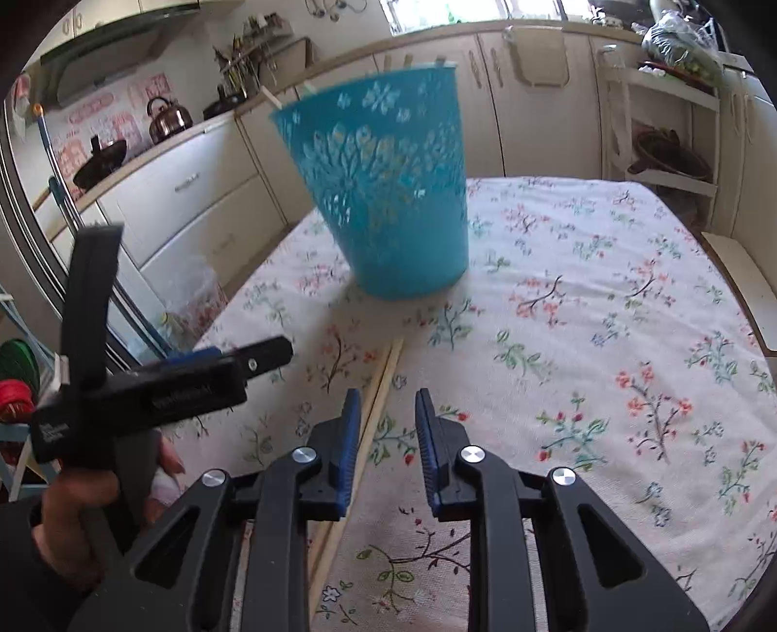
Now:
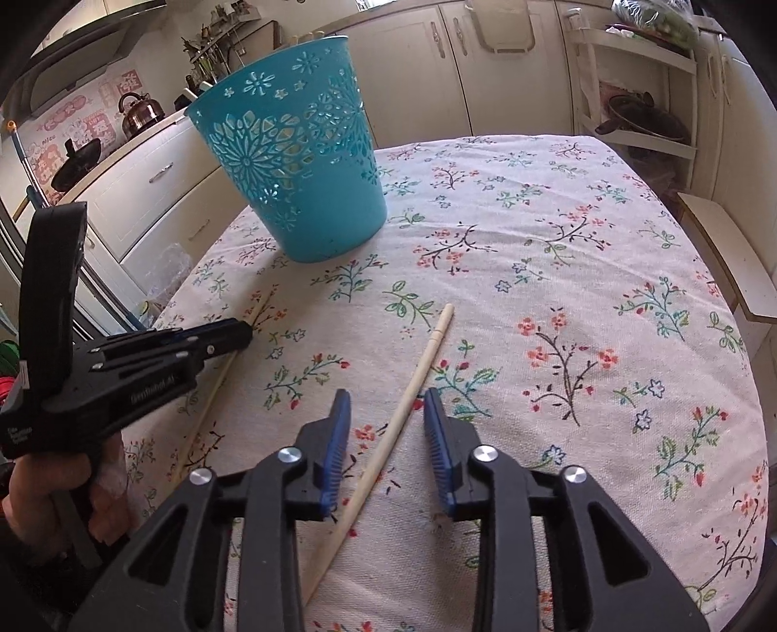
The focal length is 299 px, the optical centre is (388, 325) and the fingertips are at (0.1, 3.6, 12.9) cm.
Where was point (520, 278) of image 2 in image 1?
[611, 333]
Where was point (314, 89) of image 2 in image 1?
[435, 116]
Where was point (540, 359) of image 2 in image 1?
[637, 409]
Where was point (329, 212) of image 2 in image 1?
[427, 251]
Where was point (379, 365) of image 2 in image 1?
[499, 418]
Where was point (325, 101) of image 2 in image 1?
[442, 132]
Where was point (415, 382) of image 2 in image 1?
[538, 434]
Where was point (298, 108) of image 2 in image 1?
[418, 134]
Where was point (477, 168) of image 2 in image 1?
[546, 214]
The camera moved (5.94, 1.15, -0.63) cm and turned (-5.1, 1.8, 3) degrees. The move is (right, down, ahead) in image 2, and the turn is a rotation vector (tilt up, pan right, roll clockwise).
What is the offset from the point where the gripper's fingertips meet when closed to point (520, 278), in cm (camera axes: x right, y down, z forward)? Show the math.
Same point in image 1: (611, 333)
Lens distortion: too large to triangulate
Depth by eye ≈ 16.0 cm
Right of the camera ≈ 7.7 cm
Down from the camera ≈ -2.7 cm
Offset = (right, down, depth) − fingertips = (7.7, -2.7, 16.0) − (0.1, 3.6, 12.9) = (7.6, -6.3, 3.1) cm
Between the fingers? no
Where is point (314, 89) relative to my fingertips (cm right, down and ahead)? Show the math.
Same point in image 1: (435, 116)
Lens distortion: too large to triangulate
Depth by eye ≈ 13.3 cm
Right of the camera ≈ -4.4 cm
Down from the camera ≈ -14.1 cm
Offset = (right, down, depth) − fingertips = (-4.4, -14.1, 13.3) − (0.1, 3.6, 12.9) = (-4.5, -17.7, 0.4) cm
Between the fingers? no
